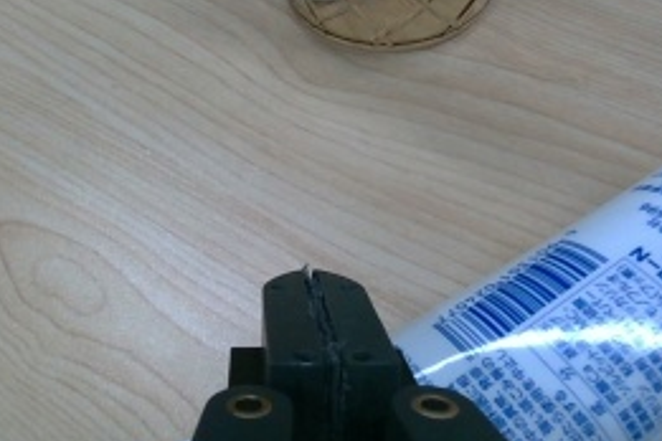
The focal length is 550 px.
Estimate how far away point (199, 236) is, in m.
0.149
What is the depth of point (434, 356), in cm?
10.0
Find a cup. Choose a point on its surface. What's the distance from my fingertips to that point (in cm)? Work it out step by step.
Where the fingertips would meet: pixel (306, 313), depth: about 11.2 cm
Cup: pixel (369, 11), depth: about 16.2 cm
Ahead = object depth - fingertip depth = 16.2 - 11.2 = 5.0 cm
Right of the fingertips: about 2.3 cm
Down from the fingertips: about -8.6 cm
Straight-line distance = sqrt(ahead^2 + right^2 + down^2) = sqrt(5.0^2 + 2.3^2 + (-8.6)^2) = 10.2 cm
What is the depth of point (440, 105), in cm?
16.2
